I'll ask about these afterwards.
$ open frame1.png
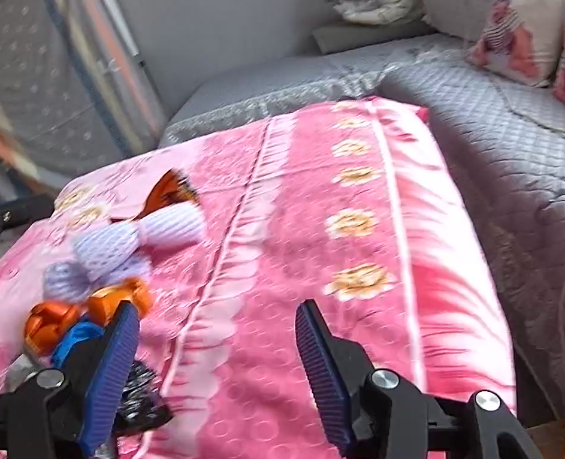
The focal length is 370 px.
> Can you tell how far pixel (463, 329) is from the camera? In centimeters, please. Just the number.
23.3
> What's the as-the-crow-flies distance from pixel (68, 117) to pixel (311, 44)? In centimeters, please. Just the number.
157.7
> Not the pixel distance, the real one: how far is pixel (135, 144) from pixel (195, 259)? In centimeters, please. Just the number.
178.2
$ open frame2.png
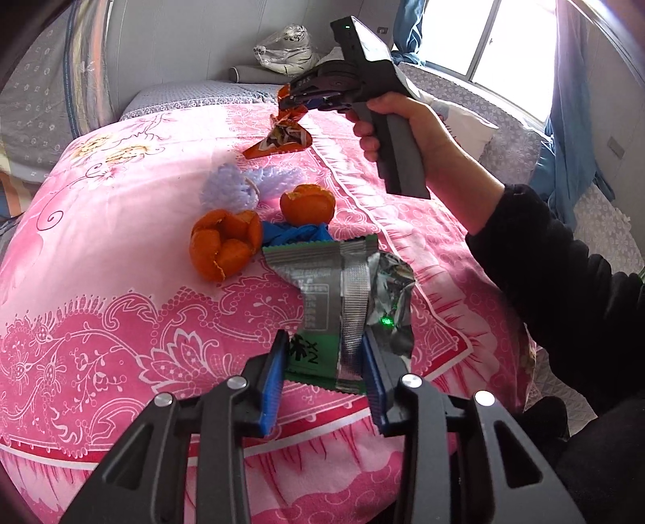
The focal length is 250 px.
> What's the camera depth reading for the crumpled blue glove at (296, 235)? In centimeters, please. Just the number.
19.1
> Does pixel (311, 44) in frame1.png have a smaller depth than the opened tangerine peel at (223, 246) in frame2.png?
no
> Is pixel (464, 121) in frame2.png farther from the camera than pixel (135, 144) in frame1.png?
no
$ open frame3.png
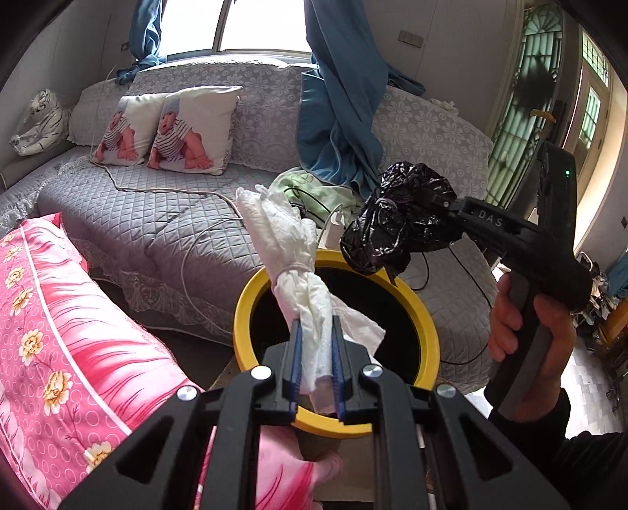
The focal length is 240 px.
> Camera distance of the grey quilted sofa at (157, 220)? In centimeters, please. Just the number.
51.7
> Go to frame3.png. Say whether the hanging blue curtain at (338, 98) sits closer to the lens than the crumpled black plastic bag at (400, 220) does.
no
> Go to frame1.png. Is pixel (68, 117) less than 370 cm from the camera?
yes
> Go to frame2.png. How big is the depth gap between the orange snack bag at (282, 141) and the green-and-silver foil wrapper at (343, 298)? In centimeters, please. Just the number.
17.9
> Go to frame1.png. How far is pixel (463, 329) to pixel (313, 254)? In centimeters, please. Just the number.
15.1
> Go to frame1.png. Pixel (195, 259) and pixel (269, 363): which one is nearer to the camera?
pixel (269, 363)
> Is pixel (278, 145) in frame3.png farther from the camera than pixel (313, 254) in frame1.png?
yes
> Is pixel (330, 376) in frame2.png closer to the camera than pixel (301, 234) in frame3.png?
yes
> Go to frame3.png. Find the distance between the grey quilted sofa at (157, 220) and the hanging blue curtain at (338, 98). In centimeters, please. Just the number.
67.6
